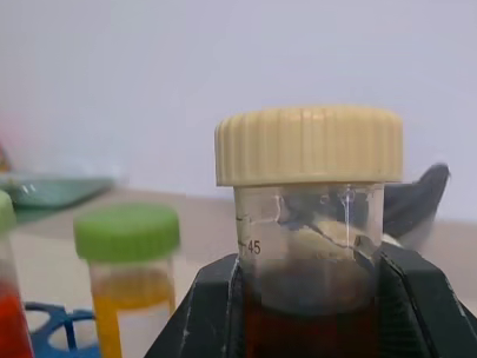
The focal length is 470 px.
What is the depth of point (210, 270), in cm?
8.7
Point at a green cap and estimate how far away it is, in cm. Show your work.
Position in the image: (121, 233)
Edge pixels: (76, 235), (178, 230)
Size in pixels = √((178 - 76)² + (235 - 230)²) = 102 px
True size ≈ 3.1 cm
Depth = focal length · true size / size in pixels = 470 · 3.1 / 102 = 14.3 cm
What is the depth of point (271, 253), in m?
0.08
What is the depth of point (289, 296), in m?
0.08
